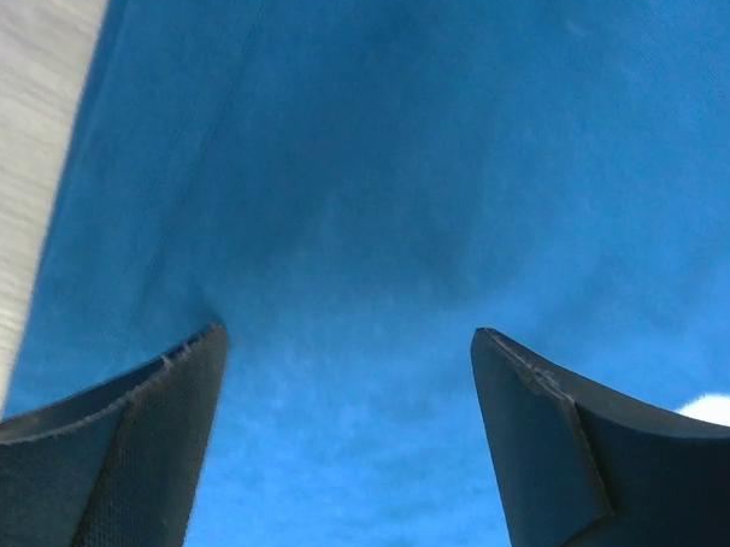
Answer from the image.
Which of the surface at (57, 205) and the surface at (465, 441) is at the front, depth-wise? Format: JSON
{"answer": "surface at (57, 205)"}

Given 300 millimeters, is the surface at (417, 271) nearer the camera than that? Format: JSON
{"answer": true}

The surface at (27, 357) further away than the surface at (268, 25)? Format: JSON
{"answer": true}

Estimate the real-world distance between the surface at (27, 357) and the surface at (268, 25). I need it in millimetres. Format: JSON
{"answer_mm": 123}

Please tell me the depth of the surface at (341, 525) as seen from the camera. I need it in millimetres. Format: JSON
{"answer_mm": 227}

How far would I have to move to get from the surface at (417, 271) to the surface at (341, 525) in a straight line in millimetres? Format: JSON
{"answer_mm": 146}

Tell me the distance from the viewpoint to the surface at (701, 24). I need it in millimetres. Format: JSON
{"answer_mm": 129}

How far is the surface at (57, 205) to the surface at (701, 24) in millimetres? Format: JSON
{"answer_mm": 180}

